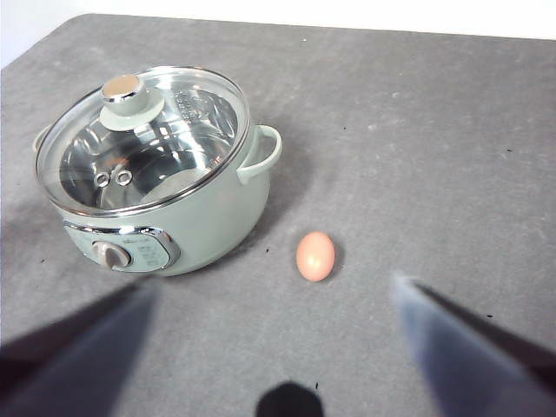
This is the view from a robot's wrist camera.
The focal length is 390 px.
<question>What's the actual width across the egg in cm? Digits only.</question>
<answer>4.4</answer>
<question>Guess how far the egg is from the lens. Measure in cm. Digits only.</question>
<answer>42.0</answer>
